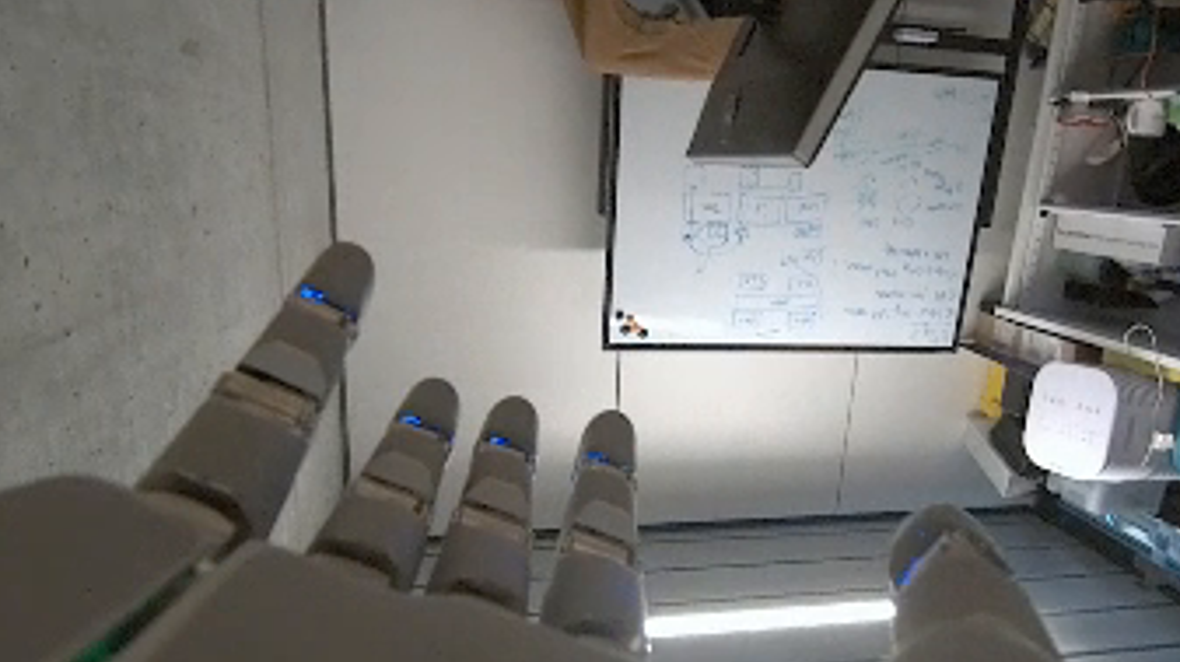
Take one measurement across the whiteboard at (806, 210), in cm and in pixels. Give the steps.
Real size ≈ 114.6 cm
Endpoints: (614, 210), (978, 210)
Apparent size = 978 − 614 = 364 px
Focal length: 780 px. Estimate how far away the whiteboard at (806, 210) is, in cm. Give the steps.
Depth = focal length × real size ÷ apparent size = 780 × 114.6 ÷ 364 = 245.6 cm
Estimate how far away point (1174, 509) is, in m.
2.500
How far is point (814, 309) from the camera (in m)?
2.411
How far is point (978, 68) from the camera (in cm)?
229.3
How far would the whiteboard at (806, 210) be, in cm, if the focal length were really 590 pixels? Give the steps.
Depth = focal length × real size ÷ apparent size = 590 × 114.6 ÷ 364 = 185.8 cm
